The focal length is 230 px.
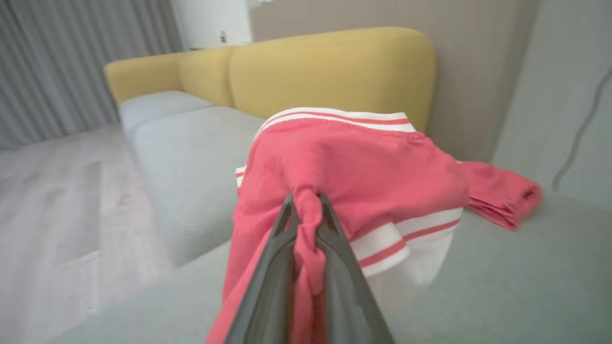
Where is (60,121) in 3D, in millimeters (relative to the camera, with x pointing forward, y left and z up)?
(2447, 2722, 675)

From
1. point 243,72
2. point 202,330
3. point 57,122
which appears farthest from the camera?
point 57,122

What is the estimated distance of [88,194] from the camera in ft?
4.30

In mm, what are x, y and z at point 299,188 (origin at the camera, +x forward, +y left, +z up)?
(95, 3, -2)

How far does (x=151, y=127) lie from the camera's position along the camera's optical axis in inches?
42.53

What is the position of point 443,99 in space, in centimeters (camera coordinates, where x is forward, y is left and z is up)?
(79.7, -47.9, 28.8)

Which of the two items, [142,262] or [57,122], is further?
[57,122]

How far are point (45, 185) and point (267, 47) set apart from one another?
1.72 meters

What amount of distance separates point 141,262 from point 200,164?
0.49m

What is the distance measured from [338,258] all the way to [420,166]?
0.286ft

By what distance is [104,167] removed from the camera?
64.11 inches

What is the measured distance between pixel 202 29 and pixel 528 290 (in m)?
2.81

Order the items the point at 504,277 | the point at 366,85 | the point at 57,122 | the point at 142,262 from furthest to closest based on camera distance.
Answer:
the point at 57,122 → the point at 142,262 → the point at 366,85 → the point at 504,277

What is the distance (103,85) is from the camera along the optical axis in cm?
257.7

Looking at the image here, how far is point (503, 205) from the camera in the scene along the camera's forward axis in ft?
1.17

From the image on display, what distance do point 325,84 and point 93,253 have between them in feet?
3.64

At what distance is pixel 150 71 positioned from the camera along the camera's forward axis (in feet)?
6.90

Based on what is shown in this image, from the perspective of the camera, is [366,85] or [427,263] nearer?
[427,263]

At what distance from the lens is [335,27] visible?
1.04m

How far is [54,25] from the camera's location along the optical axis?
2.16 metres

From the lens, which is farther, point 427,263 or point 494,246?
point 494,246

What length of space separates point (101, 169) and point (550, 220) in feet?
7.34

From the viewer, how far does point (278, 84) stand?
1.02m
